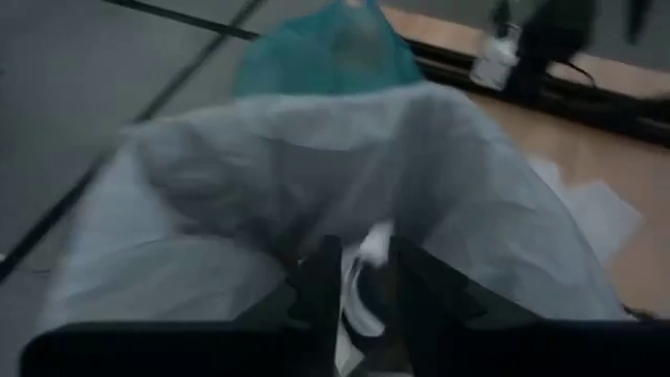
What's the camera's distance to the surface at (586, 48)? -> Approximately 0.466 m.
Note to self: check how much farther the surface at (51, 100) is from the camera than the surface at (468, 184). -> Approximately 1.428 m.
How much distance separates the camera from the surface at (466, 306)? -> Approximately 0.063 m.
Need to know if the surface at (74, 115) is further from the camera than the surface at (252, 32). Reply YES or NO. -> NO.
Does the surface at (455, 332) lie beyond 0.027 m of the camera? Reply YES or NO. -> YES.
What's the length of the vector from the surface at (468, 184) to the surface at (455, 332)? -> Approximately 0.147 m.
